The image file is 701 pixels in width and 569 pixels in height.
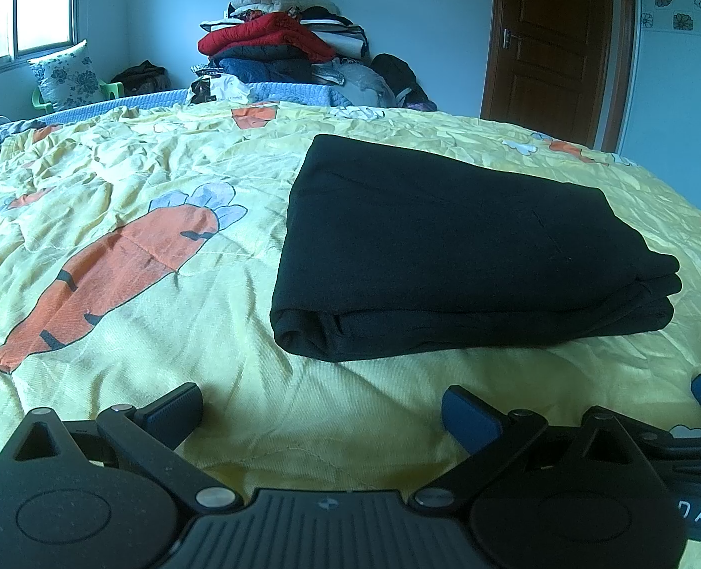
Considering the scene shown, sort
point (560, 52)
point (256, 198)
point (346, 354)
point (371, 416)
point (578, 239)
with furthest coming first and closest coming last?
point (560, 52) → point (256, 198) → point (578, 239) → point (346, 354) → point (371, 416)

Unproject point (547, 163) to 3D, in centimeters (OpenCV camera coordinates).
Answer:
(28.8, -17.8, 46.5)

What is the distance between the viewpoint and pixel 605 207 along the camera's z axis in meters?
0.261

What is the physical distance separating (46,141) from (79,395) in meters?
0.657

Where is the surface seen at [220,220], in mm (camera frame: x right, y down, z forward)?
(-96, -48, 260)

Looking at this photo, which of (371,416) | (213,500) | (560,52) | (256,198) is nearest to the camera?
(213,500)

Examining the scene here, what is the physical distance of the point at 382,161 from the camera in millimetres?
281

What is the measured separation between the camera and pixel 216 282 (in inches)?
7.88

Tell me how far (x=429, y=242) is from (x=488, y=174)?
12.9cm

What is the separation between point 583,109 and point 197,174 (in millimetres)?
2519

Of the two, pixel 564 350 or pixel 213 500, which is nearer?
pixel 213 500

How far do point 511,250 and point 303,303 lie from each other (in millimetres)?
126

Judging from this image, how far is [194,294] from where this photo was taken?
0.191 metres

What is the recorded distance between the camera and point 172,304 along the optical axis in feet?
0.602

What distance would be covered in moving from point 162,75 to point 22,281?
2692 millimetres

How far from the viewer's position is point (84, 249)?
219mm

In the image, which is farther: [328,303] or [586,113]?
[586,113]

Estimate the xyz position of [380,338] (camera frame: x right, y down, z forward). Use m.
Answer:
(0.013, 0.023, 0.158)

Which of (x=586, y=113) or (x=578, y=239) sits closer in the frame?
(x=578, y=239)

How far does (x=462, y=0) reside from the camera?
1709mm

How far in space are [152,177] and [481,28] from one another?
7.652 ft

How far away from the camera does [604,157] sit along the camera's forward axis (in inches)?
22.30

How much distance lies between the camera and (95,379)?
0.134 m
